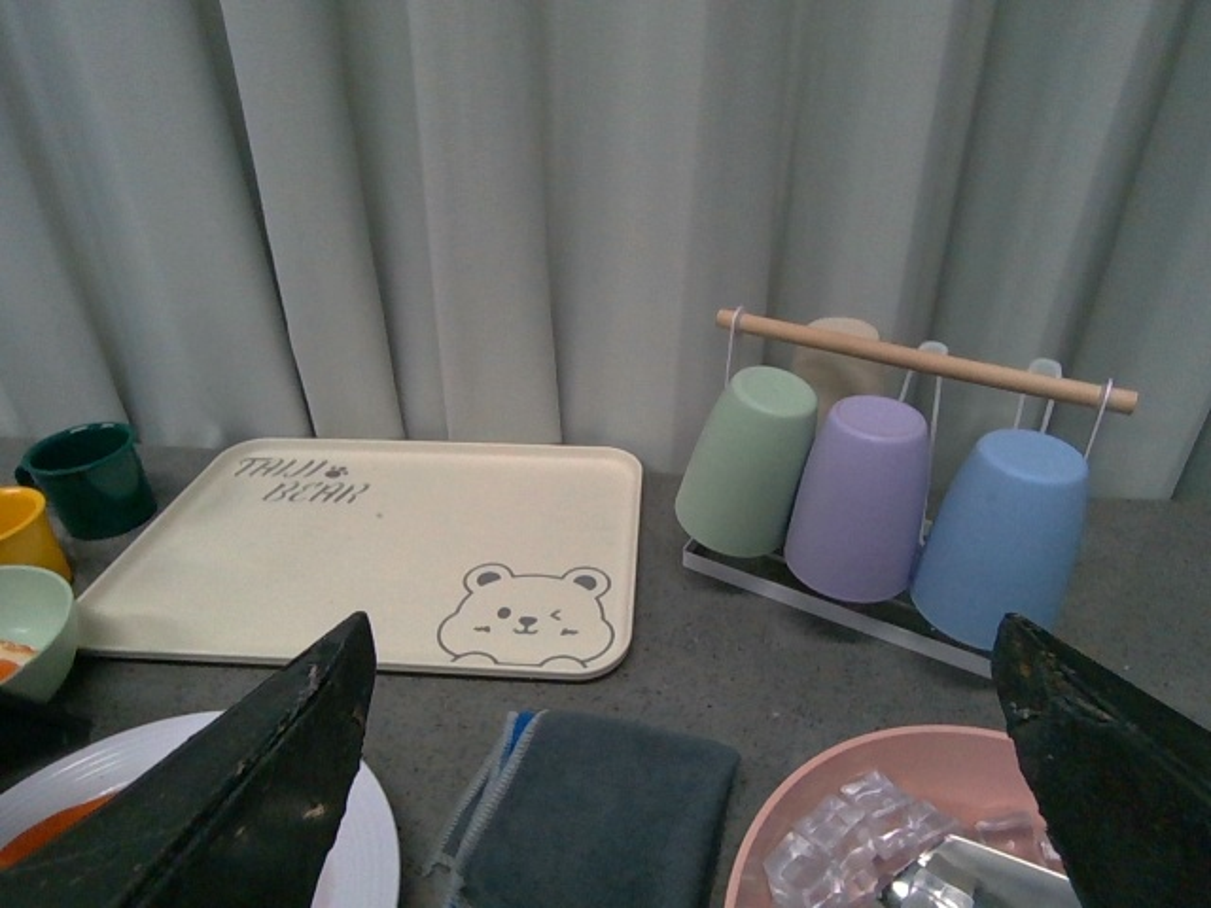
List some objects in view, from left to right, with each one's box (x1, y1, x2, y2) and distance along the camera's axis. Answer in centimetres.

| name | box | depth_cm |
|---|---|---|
| white plate | [0, 711, 399, 908] | 34.7 |
| yellow mug | [0, 486, 72, 583] | 51.2 |
| dark green mug | [15, 422, 157, 539] | 57.3 |
| beige bear tray | [79, 439, 641, 679] | 56.5 |
| dark gray cloth | [435, 711, 738, 908] | 37.0 |
| green cup | [676, 367, 817, 558] | 46.5 |
| cup drying rack | [683, 308, 1139, 677] | 48.1 |
| purple cup | [783, 395, 931, 603] | 42.4 |
| blue cup | [910, 429, 1088, 651] | 38.1 |

